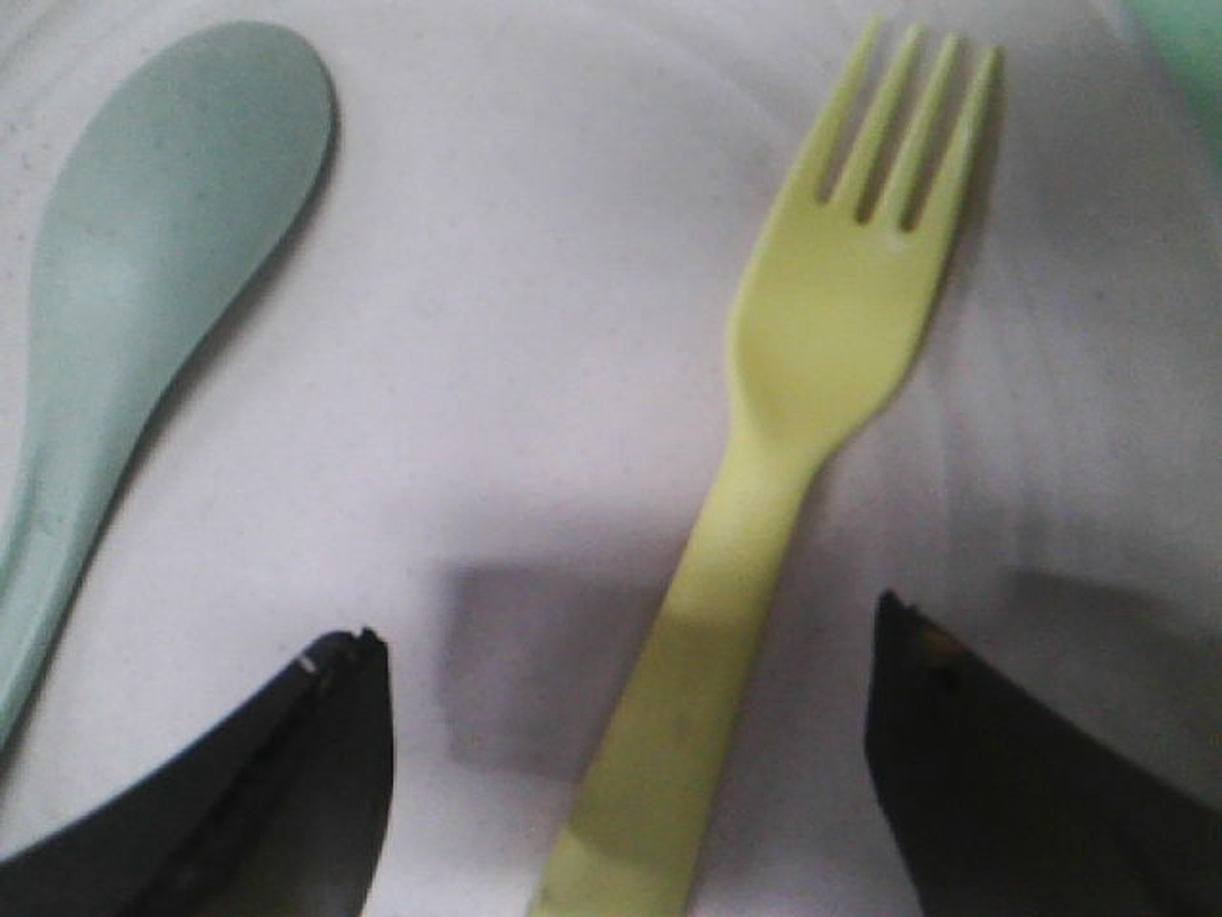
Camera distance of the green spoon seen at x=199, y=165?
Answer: 0.139 metres.
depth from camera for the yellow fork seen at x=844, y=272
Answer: 0.130 metres.
